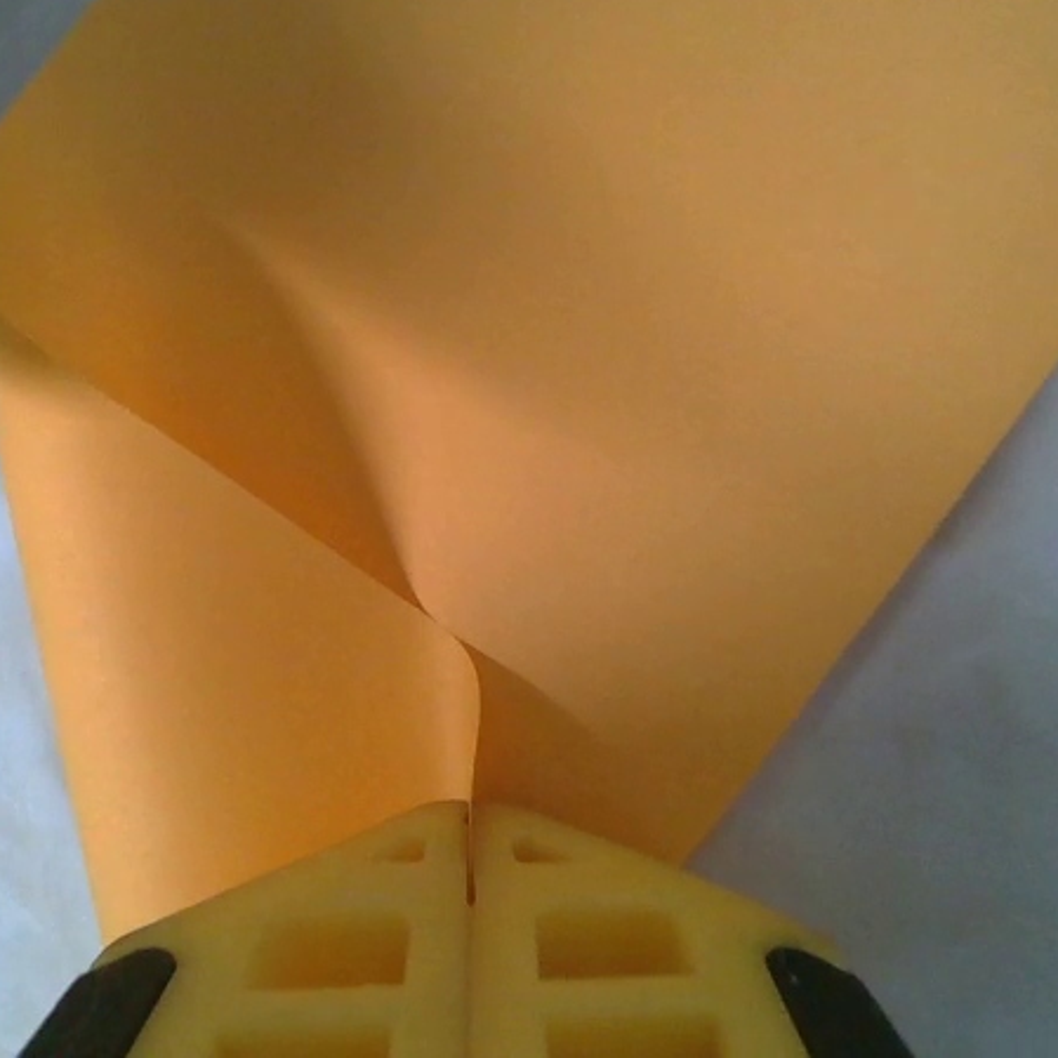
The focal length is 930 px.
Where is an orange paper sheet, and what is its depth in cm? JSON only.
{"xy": [510, 326], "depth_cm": 8.8}
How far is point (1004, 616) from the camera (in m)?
0.08
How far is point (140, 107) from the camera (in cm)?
10.0
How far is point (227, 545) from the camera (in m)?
0.10
